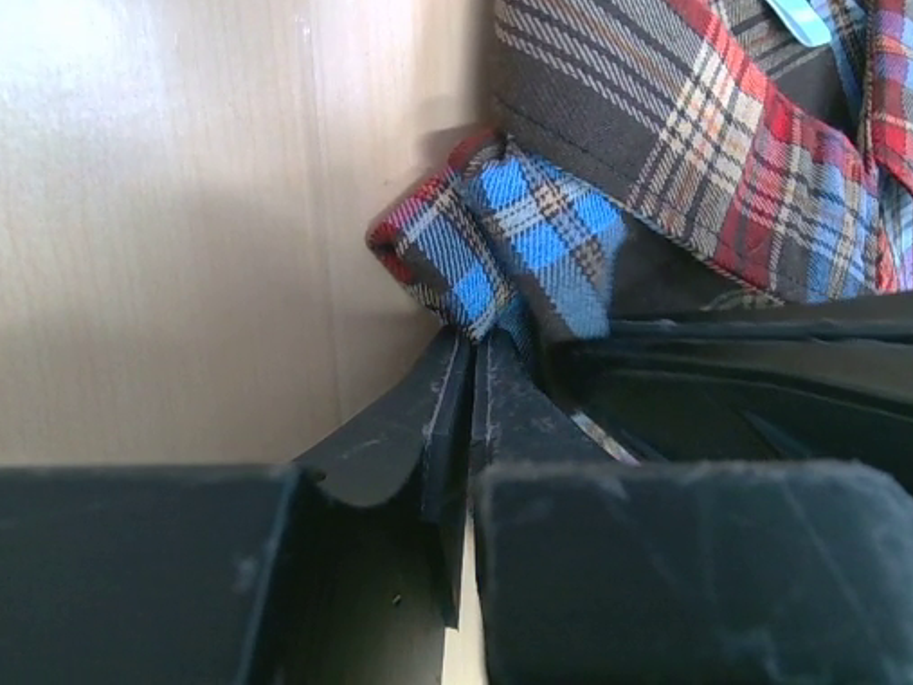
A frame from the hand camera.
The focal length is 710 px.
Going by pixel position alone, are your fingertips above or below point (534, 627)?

above

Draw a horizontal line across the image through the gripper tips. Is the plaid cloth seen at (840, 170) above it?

yes

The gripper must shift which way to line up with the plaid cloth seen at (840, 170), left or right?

right

